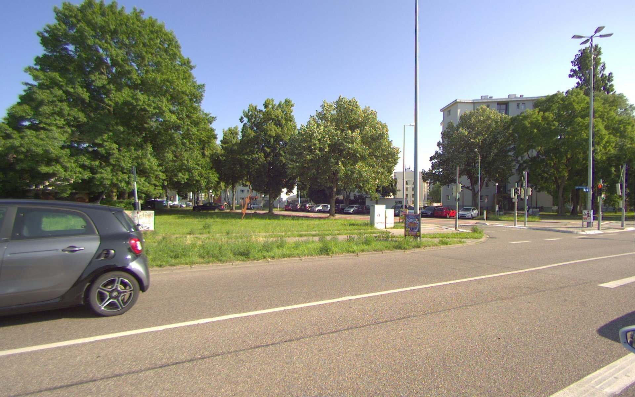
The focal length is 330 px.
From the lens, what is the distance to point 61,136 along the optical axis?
91.9 feet

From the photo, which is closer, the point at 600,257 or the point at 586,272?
the point at 586,272

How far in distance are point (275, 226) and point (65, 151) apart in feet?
65.9

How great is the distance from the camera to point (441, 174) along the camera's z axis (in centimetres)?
5666

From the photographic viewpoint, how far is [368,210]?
23.3 metres

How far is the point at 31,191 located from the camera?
120ft

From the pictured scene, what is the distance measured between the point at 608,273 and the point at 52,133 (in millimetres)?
36460

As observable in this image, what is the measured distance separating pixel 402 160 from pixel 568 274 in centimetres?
2190

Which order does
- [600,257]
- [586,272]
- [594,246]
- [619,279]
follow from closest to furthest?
[619,279] → [586,272] → [600,257] → [594,246]

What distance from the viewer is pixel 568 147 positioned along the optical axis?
41028 mm

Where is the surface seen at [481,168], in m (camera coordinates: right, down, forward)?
(25.16, -4.82, 50.63)

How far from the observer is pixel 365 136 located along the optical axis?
101ft

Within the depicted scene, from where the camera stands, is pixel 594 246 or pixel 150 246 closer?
pixel 150 246

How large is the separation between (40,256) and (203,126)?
127 ft

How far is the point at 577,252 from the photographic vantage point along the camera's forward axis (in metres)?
10.3

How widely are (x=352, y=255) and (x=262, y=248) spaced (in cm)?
274

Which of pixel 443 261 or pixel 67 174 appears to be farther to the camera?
pixel 67 174

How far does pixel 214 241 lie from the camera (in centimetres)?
1006

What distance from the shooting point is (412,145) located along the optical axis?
1311 centimetres

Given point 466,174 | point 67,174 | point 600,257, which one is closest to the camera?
point 600,257

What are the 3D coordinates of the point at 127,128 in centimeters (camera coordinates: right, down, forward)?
(-1917, -688, 3241)

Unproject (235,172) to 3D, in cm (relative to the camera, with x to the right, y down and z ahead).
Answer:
(-1211, -387, 4661)

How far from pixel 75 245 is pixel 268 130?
34.0 metres
